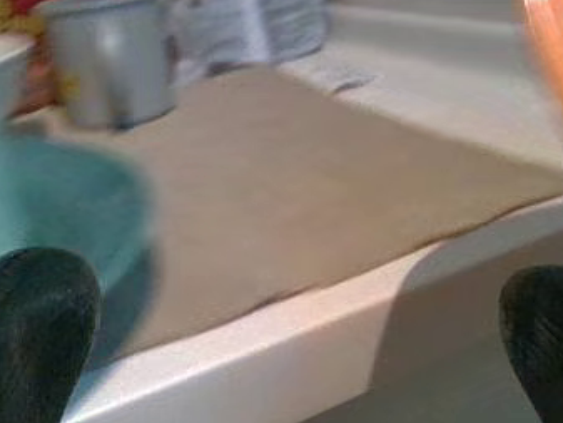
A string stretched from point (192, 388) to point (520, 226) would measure 0.141 meters.
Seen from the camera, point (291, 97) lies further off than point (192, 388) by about 0.260 meters.
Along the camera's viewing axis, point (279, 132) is 0.388 meters out.
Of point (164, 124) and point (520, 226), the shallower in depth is point (520, 226).
